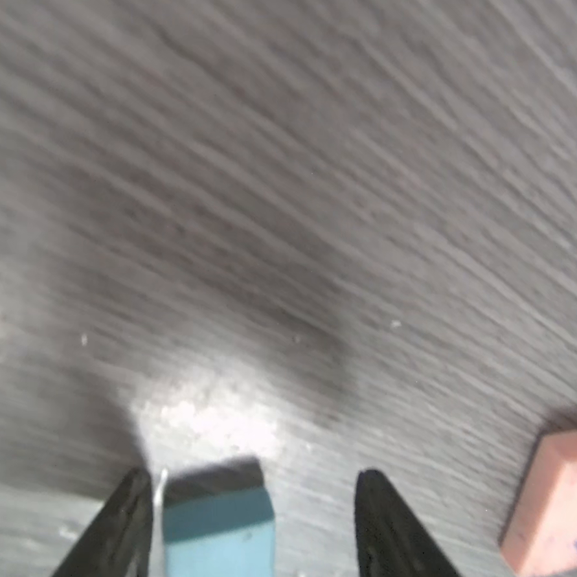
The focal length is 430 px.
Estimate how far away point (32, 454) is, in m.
0.087
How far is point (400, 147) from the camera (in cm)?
8.2
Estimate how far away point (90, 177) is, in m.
0.071
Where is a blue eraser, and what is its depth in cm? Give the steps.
Location: (219, 531)
Opposite edges: (167, 575), (273, 571)
Span in pixels = sqrt((273 - 167)**2 + (575 - 571)**2) = 106 px
Actual span ~ 2.4 cm
Distance = focal length * actual span / span in pixels = 430 * 2.4 / 106 = 9.7 cm
